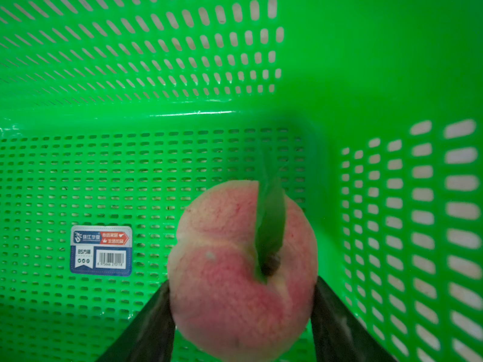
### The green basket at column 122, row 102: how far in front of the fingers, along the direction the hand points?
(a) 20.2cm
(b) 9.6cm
(b)

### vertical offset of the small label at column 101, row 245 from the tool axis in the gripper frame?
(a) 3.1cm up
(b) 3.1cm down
(b)

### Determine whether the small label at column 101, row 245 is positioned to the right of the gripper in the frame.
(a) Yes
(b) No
(b)

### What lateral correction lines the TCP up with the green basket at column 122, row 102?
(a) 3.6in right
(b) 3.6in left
(b)

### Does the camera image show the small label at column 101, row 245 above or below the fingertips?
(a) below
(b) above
(b)

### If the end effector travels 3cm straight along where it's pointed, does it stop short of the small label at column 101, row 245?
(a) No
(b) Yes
(b)

